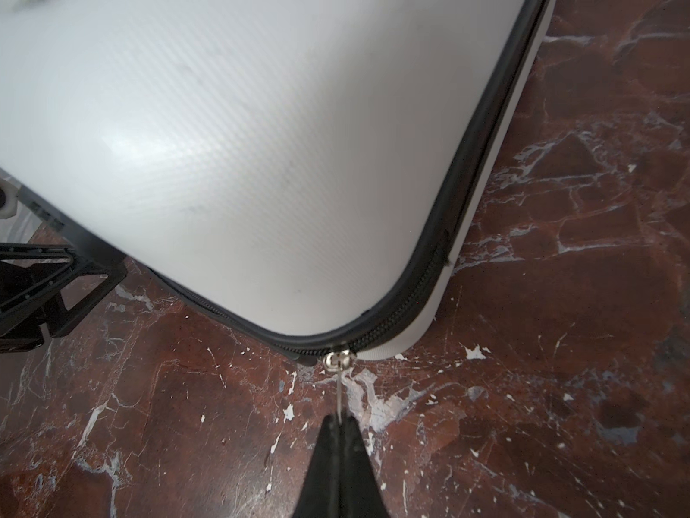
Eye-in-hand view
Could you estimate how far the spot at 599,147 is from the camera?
22.8 cm.
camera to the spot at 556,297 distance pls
19.7 cm.
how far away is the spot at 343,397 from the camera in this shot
21.5 cm.
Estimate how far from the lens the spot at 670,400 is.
16.1 cm.
